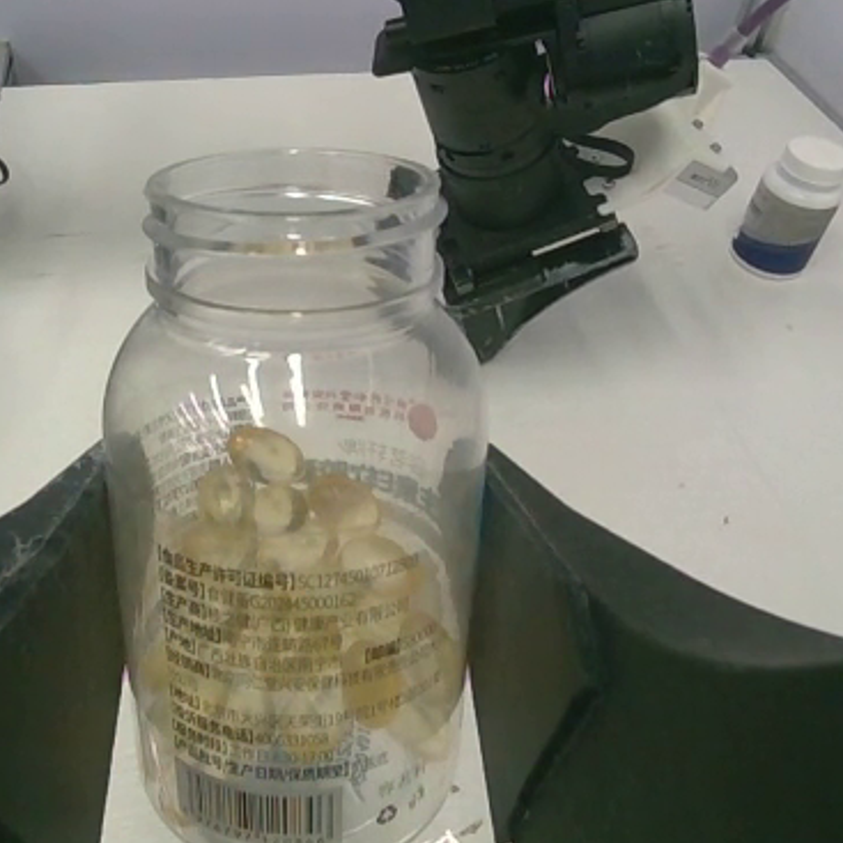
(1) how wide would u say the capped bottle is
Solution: I'd say 48 millimetres.
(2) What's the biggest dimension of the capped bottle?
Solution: Estimated 95 millimetres.
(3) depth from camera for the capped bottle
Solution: Somewhere near 573 millimetres.
